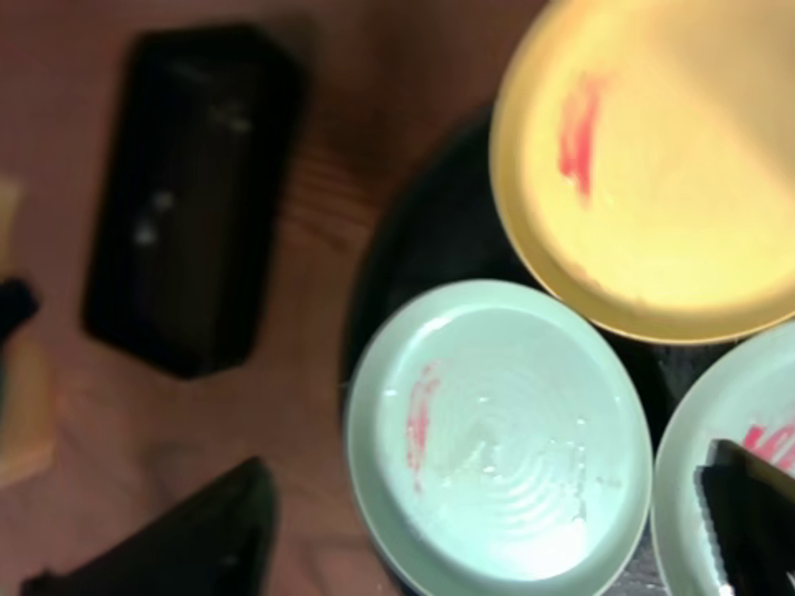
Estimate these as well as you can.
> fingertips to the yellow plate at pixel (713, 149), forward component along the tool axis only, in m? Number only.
0.185
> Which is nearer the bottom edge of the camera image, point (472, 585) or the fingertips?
point (472, 585)
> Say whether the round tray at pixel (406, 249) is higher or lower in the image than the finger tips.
higher
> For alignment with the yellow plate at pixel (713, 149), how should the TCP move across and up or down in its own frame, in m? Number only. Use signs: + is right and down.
[+0.110, -0.029]
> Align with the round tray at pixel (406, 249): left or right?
left
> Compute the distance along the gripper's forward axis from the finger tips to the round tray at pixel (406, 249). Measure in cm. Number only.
25.6
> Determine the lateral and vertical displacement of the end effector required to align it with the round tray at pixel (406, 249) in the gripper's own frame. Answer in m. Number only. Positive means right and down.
[-0.046, +0.045]
